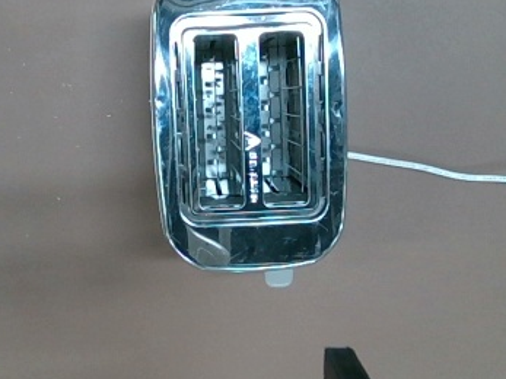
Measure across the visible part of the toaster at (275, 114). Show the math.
Real size: about 15.5 cm
Edges: (151, 125), (346, 108)
Size in pixels = sqrt((346 - 151)^2 + (125 - 108)^2) = 196 px
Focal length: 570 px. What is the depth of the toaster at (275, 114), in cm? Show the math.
Distance = focal length * real size / size in pixels = 570 * 15.5 / 196 = 45.1 cm
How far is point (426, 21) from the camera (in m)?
0.614
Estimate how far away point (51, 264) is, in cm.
64.7
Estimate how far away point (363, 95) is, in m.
0.623
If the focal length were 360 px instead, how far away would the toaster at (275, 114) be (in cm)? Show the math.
Distance = focal length * real size / size in pixels = 360 * 15.5 / 196 = 28.5 cm
